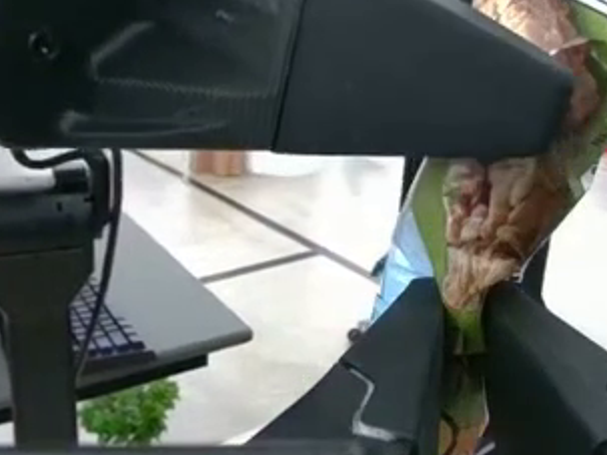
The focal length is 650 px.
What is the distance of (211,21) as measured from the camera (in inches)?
3.42

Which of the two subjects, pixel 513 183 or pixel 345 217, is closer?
pixel 513 183

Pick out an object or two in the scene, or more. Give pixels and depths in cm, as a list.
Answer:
- table (167,325): 96.3 cm
- bar (453,353): 9.2 cm

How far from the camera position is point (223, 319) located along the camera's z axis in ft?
3.296

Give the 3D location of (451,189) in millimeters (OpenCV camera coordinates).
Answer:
(21, -5, 90)

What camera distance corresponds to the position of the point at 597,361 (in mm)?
71

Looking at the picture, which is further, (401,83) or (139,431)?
(139,431)

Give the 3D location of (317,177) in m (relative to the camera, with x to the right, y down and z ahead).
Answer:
(0.116, -0.365, 4.723)

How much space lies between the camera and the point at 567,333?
0.080 metres

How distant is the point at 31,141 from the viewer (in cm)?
10.1

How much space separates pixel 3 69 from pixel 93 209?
0.375 meters

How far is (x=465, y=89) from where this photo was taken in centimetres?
7.7

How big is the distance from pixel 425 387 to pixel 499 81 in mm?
38

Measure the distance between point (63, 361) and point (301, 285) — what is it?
2640 millimetres

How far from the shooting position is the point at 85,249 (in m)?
0.457

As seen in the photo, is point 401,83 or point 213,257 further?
point 213,257

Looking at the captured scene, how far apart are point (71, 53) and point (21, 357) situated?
41.4 centimetres

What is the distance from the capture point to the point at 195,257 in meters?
3.339
